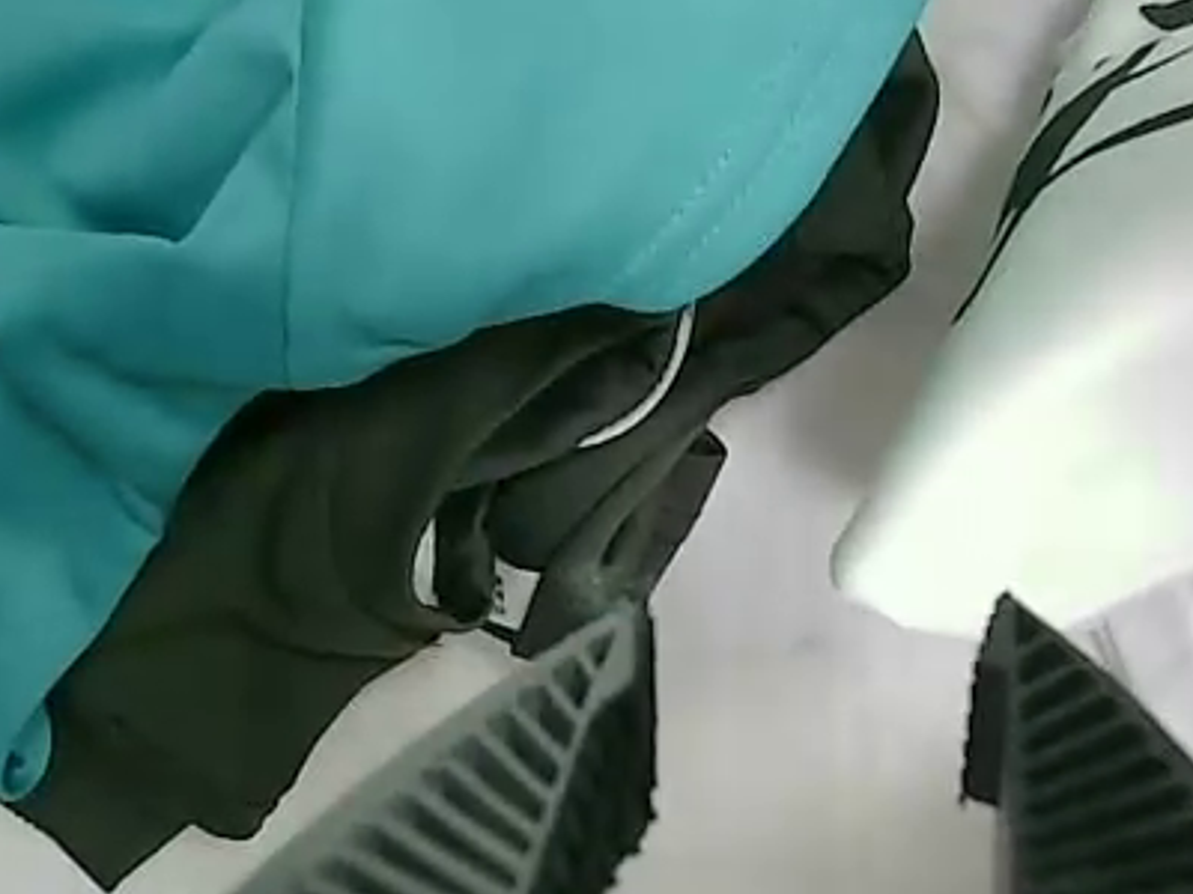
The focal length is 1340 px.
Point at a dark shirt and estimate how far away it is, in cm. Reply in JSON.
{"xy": [460, 460], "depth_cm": 22.2}
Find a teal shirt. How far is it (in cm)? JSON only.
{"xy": [287, 73], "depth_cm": 18.6}
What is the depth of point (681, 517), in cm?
25.0
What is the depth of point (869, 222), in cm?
23.1
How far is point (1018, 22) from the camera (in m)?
0.238
